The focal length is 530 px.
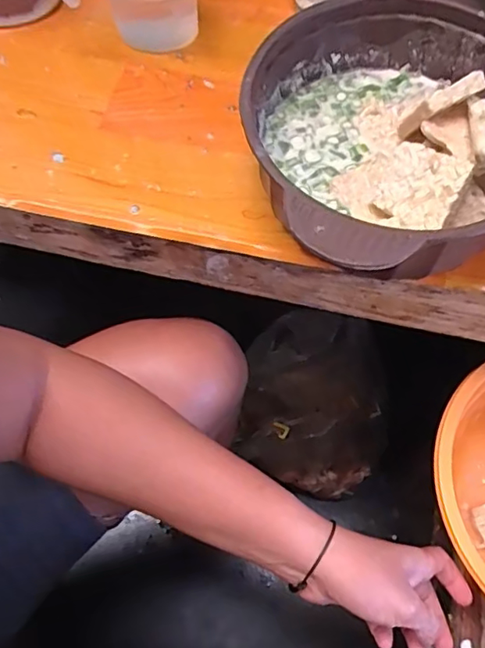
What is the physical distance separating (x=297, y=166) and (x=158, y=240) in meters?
0.122

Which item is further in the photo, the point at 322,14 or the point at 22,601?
the point at 22,601

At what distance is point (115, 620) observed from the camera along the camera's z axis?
870 millimetres

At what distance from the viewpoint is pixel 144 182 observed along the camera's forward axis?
0.424 meters

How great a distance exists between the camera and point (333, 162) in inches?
15.34

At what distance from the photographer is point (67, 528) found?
0.480 m

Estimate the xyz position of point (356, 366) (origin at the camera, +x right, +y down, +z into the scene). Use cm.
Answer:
(17.7, 6.8, 79.8)

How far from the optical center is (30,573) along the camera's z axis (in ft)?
1.608

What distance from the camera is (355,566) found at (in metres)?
0.332

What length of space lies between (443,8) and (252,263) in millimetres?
226

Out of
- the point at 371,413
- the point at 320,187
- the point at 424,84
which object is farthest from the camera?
the point at 371,413

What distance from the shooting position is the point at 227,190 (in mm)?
416

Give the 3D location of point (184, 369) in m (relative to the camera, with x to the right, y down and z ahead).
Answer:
(-0.047, 0.040, 0.454)

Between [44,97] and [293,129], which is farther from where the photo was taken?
[44,97]

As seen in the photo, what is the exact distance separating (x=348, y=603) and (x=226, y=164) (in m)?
0.335

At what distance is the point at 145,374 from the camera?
0.453m

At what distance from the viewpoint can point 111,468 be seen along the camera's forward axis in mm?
355

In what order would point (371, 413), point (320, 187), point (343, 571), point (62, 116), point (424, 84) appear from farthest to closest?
point (371, 413) → point (62, 116) → point (424, 84) → point (320, 187) → point (343, 571)

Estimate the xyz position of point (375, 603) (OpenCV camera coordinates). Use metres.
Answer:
(0.087, 0.183, 0.323)

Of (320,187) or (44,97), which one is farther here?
(44,97)

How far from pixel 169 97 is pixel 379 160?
189 mm

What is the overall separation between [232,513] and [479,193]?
0.267 meters

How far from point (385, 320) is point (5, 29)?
0.424m
